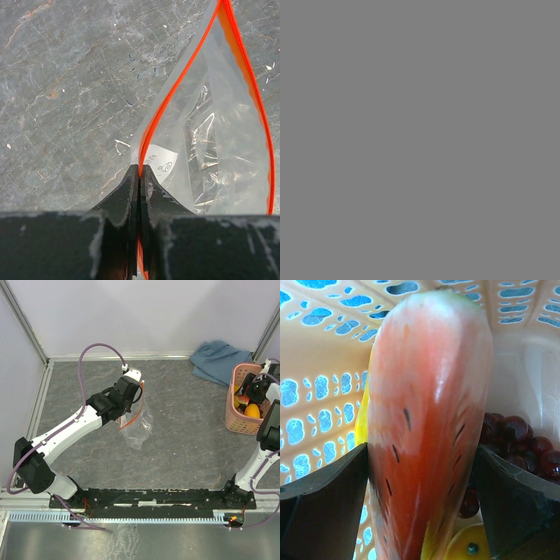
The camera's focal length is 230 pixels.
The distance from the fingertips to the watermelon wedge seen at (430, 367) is 2.9 in.
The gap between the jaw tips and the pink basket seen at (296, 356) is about 3.4 in.
